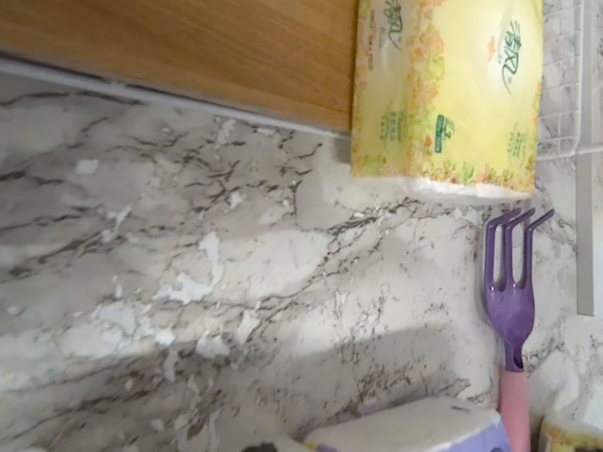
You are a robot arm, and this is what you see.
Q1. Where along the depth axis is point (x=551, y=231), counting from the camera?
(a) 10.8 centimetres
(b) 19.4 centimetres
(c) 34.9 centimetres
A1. c

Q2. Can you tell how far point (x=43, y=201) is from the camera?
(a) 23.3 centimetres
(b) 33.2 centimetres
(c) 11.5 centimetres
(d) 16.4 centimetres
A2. d

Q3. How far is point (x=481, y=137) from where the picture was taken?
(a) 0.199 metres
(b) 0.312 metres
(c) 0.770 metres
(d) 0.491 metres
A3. a

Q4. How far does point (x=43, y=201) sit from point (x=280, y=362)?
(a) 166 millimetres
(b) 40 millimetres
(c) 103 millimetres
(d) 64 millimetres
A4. c

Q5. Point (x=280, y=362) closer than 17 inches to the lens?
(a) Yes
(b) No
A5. a

